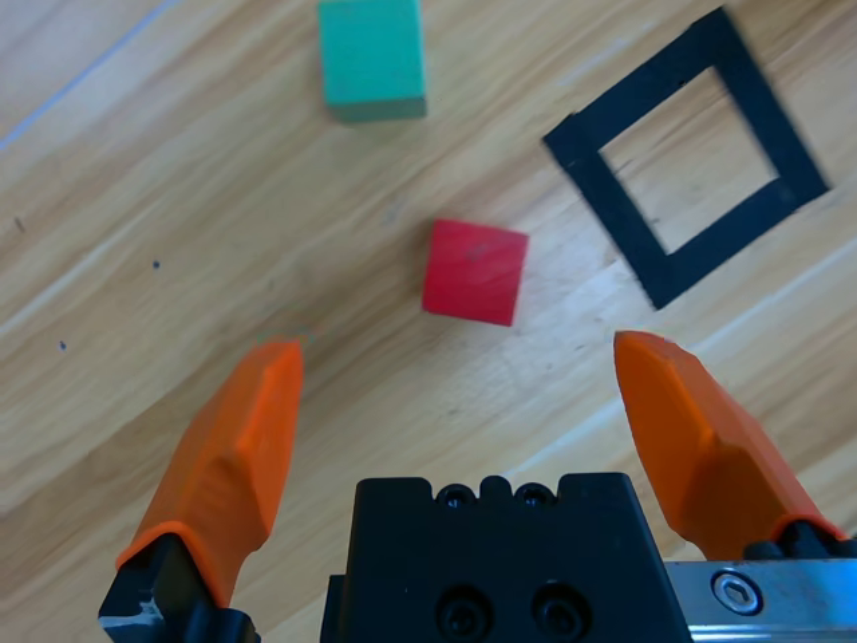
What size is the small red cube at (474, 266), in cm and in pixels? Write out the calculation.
True size ≈ 3.9 cm
Edge pixels: (465, 317), (482, 225)
Size in the image = √((482 - 465)² + (317 - 225)²) = 94 px
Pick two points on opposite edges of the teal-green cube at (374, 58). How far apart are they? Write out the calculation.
True size ≈ 3.9 cm
Edge pixels: (323, 62), (422, 55)
Size in the image = √((422 - 323)² + (62 - 55)²) = 99 px
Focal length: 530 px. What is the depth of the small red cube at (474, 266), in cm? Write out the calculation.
Distance from the camera = focal length · true size / size in the image = 530 · 3.9 / 94 = 22.0 cm
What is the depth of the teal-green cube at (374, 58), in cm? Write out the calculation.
Distance from the camera = focal length · true size / size in the image = 530 · 3.9 / 99 = 20.9 cm
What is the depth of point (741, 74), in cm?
24.4
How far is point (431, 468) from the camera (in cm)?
27.7
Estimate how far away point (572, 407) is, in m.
0.27
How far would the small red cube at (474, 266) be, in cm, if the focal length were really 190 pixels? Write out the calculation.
Distance from the camera = focal length · true size / size in the image = 190 · 3.9 / 94 = 7.9 cm
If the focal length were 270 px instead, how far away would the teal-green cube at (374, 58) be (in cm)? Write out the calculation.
Distance from the camera = focal length · true size / size in the image = 270 · 3.9 / 99 = 10.6 cm
